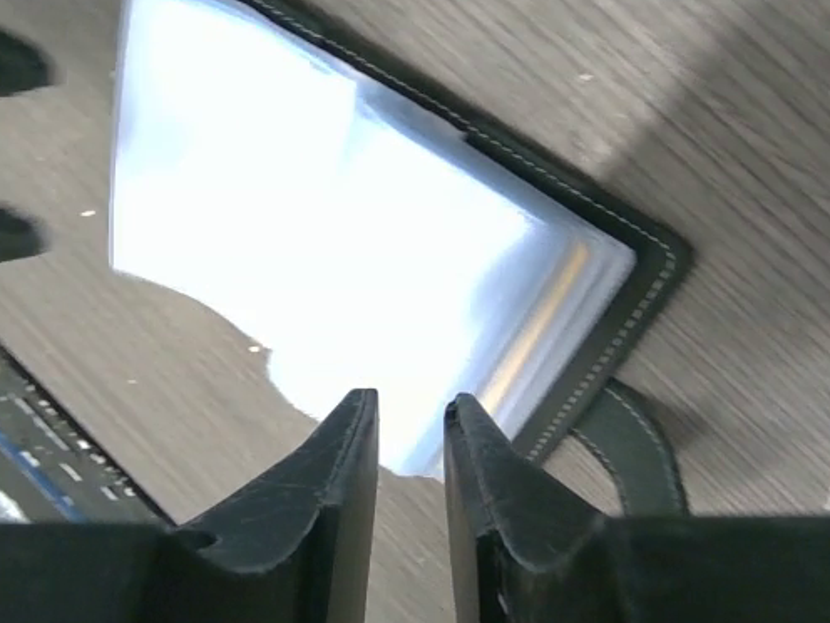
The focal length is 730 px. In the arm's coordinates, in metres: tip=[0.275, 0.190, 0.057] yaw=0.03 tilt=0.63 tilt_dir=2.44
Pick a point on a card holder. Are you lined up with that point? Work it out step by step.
Card holder: pixel (589, 409)
Where the gripper would land if lowered straight down: (477, 334)
Gap right in the image ≈ 0.026 m
Gap up in the image ≈ -0.020 m
Image right, in the arm's axes = (cos(yaw), sin(yaw)) = (cos(0.03), sin(0.03)) = (1.000, 0.030)
Image up, in the arm's axes = (-sin(yaw), cos(yaw)) = (-0.030, 1.000)
Move = gap right * image right + gap up * image up = 0.026 * (1.000, 0.030) + (-0.020) * (-0.030, 1.000) = (0.027, -0.019) m
New position = tip + move = (0.275, 0.190) + (0.027, -0.019) = (0.302, 0.171) m
Length of the move = sqrt(0.027^2 + (-0.019)^2) = 0.033 m
Lined up (within 0.02 m)? 0.033 >= 0.02, so no
